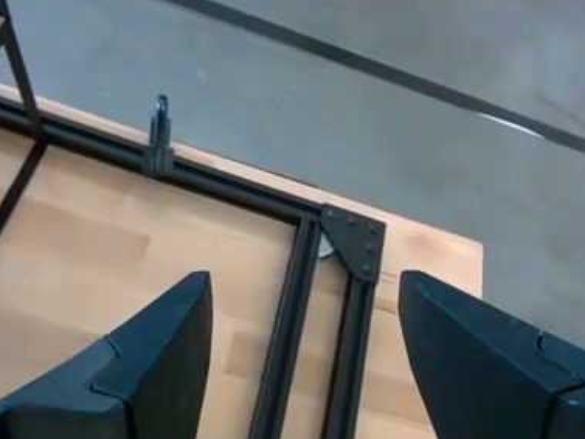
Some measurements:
What's the depth to pixel [520, 301]?
=> 1.54 metres
Could you estimate how far pixel [477, 44] is from the camera?
=> 2.02 metres
Please give distance of pixel [353, 58] from pixel [554, 324].
=> 1.09 metres
Is pixel [353, 58] less than 0.9 metres out from the lens? True or false?
=> false
Depth-wise, which is further back, pixel [554, 324] or pixel [314, 266]?
=> pixel [554, 324]
depth from camera for pixel [292, 244]
=> 0.45 metres
Compute the depth of pixel [73, 193] in camera coordinates.
=> 0.42 metres
